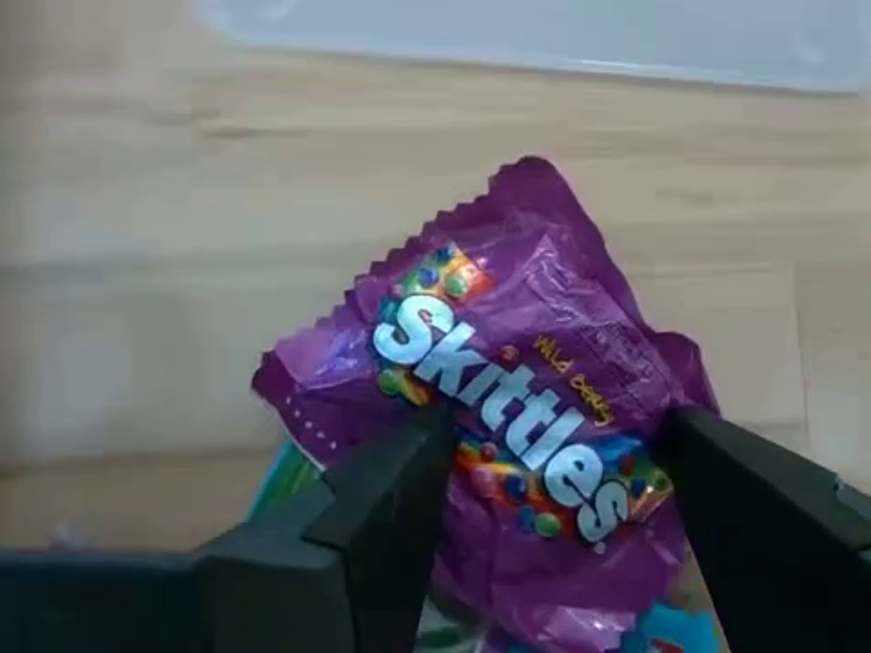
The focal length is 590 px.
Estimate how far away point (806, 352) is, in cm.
12.2
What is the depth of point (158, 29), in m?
0.126
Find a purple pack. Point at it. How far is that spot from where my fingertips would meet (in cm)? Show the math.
Where the fingertips would meet: pixel (568, 434), depth ≈ 11.0 cm
Purple pack: pixel (487, 323), depth ≈ 10.4 cm
Forward = object depth - fingertip depth = 10.4 - 11.0 = -0.6 cm
Right of the fingertips ≈ -1.5 cm
Down from the fingertips ≈ -2.0 cm
Distance = √(forward² + right² + down²) = √((-0.6)² + (-1.5)² + (-2.0)²) = 2.6 cm
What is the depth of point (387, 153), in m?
0.124
